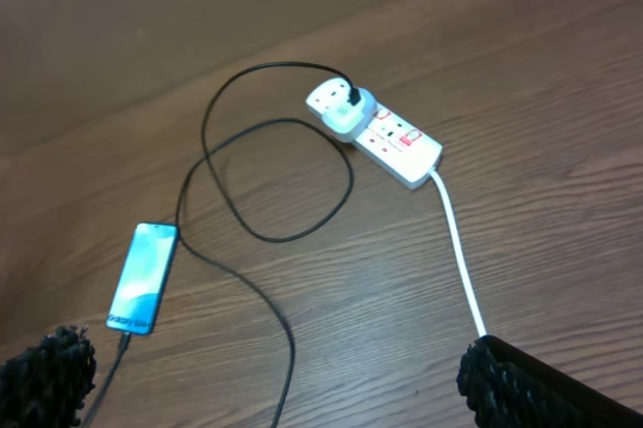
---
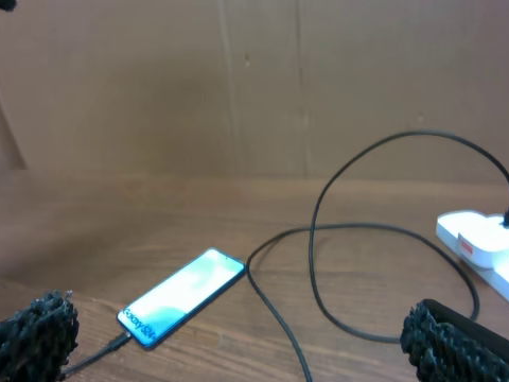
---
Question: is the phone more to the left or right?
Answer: Left

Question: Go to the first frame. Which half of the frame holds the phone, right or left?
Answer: Left

